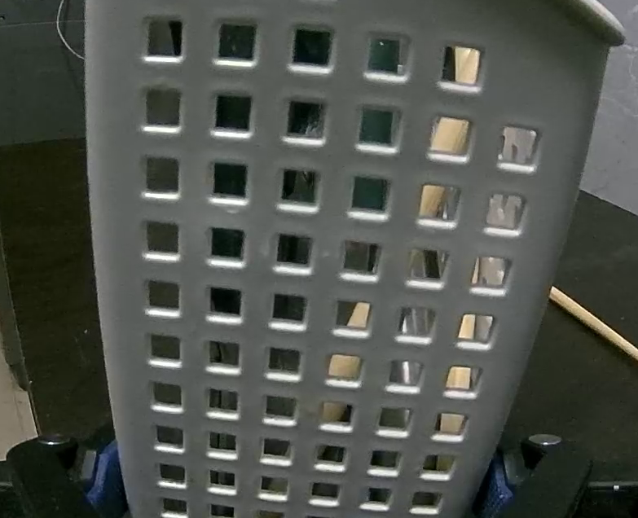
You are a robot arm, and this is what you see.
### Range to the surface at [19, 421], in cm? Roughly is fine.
116 centimetres

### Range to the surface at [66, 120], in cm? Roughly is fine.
104 centimetres

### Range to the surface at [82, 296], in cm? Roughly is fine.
27 centimetres

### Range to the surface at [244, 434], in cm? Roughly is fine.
10 centimetres

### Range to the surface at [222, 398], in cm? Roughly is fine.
9 centimetres

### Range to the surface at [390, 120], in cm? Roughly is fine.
8 centimetres

